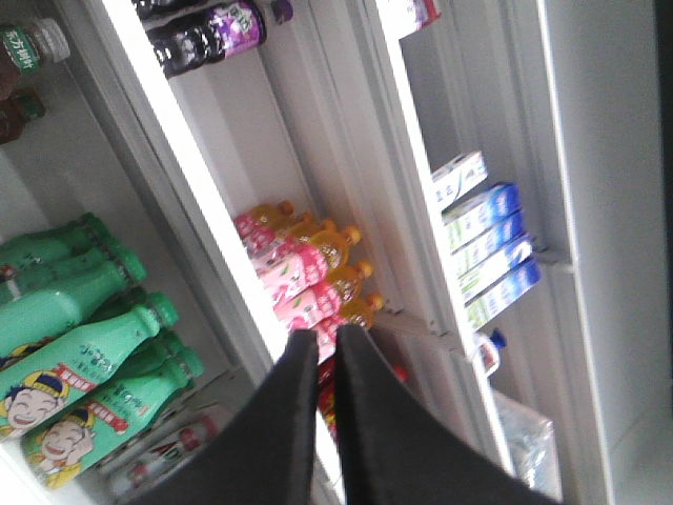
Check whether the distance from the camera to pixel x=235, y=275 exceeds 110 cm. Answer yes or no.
No
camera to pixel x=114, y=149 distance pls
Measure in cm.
83.8 cm
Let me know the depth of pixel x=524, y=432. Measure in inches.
41.1 in
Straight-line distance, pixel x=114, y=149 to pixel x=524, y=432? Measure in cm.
93.1 cm
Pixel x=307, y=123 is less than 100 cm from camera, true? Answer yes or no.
Yes
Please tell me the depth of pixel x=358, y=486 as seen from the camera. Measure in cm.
7.0 cm
